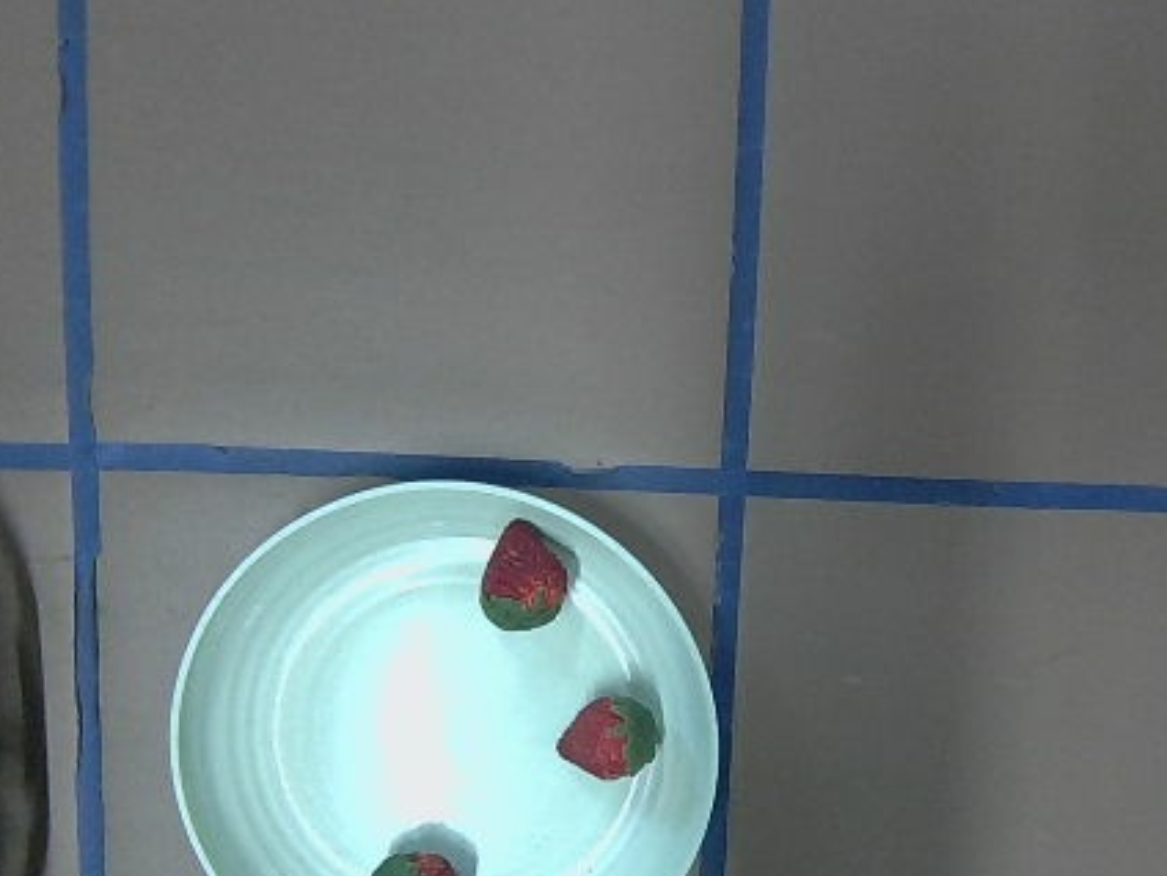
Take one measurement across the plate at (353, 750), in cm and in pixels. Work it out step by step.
True span ≈ 19.4 cm
Edges: (179, 669), (708, 811)
Span in the image = √((708 − 179)² + (811 − 669)²) = 548 px
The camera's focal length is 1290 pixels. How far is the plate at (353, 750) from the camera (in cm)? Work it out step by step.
Distance from the camera = focal length × true span ÷ span in the image = 1290 × 19.4 ÷ 548 = 45.7 cm
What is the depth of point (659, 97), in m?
0.450
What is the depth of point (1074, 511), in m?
0.481
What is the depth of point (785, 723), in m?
0.491
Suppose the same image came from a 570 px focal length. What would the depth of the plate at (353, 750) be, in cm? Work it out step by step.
Distance from the camera = focal length × true span ÷ span in the image = 570 × 19.4 ÷ 548 = 20.2 cm
